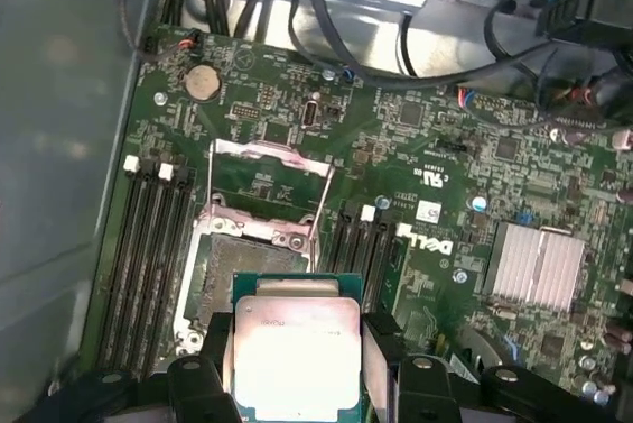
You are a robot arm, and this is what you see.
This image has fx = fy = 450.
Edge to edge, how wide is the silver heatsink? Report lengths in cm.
4.7 centimetres

